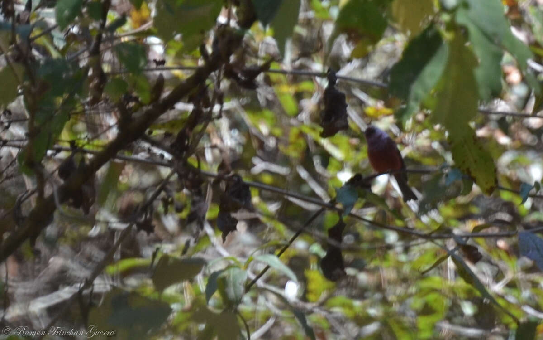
the green leaf located at x=458, y=89 z-depth: 91.1 centimeters
object width the sunlit leaf located at x=418, y=70: 4.8 centimeters
the sunlit leaf located at x=418, y=70 to the green leaf located at x=458, y=89 straight line: 4.7 centimeters
